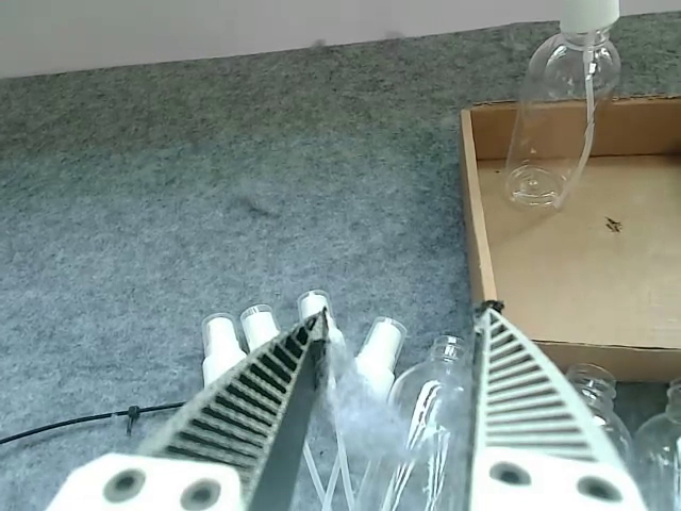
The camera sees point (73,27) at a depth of 0.41 metres.
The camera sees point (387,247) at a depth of 0.28 metres.
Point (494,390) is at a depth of 0.10 metres.
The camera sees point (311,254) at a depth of 0.28 metres.
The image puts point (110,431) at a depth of 0.23 metres.
